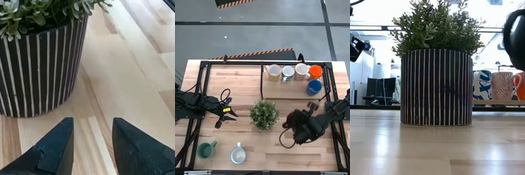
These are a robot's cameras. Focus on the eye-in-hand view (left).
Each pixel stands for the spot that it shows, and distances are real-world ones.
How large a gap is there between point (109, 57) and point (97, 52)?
0.021 m

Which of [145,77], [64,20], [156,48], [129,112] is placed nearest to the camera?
[64,20]

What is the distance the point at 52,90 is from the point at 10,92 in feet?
0.139

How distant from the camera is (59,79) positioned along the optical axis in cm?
22.6

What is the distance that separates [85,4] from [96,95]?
14.5 centimetres

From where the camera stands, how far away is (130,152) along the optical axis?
0.262 feet

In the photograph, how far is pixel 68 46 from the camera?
198 millimetres

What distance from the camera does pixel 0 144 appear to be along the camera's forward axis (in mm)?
226

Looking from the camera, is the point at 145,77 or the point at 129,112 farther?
the point at 145,77

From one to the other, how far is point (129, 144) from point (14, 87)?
0.151m

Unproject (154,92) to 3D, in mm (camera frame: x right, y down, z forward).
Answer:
(87, 6, 301)

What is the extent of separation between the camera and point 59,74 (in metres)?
0.218

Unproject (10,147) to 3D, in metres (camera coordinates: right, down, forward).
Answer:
(-0.079, 0.062, 0.225)

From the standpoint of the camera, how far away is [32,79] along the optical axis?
20.1 centimetres

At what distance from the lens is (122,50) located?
350 millimetres

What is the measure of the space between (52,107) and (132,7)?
0.928 feet

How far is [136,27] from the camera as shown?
39.6 centimetres

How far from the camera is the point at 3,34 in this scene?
0.150 metres

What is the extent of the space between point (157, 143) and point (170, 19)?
40.0 cm

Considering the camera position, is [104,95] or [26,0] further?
[104,95]

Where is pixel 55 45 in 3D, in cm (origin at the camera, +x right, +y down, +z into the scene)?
(-2.6, -3.5, 18.3)

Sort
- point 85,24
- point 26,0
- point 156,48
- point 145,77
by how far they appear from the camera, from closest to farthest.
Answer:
point 26,0 → point 85,24 → point 145,77 → point 156,48

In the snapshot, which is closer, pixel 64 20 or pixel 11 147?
pixel 64 20
